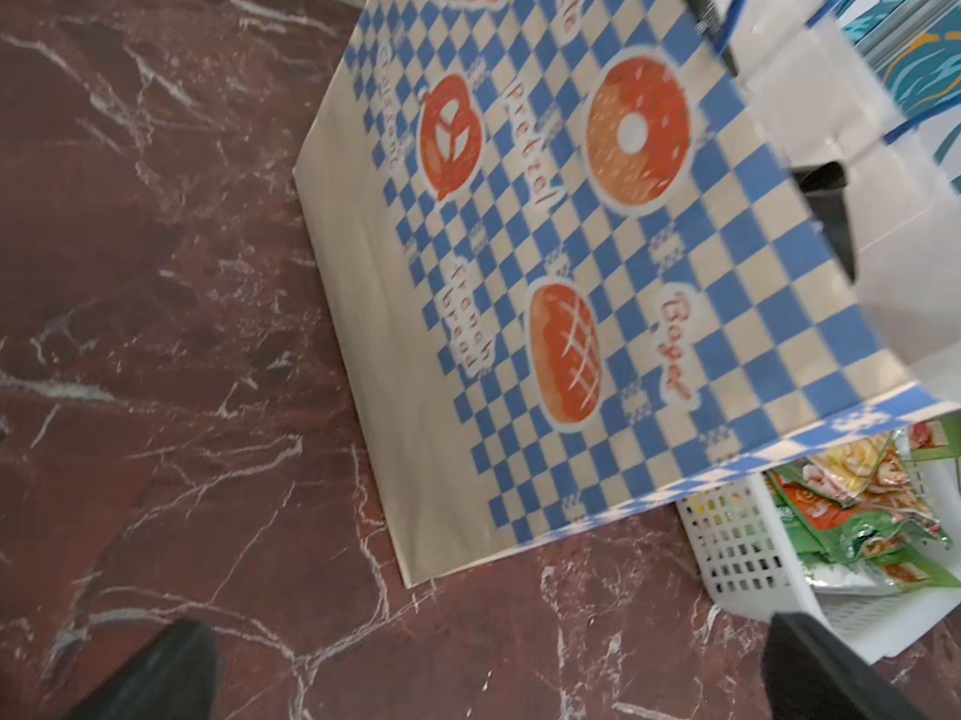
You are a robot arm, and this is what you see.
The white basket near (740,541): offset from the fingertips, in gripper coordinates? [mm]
173 mm right / 224 mm down / 226 mm forward
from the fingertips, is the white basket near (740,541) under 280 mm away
nope
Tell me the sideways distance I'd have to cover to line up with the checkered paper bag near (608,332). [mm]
42 mm right
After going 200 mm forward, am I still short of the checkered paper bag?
nope
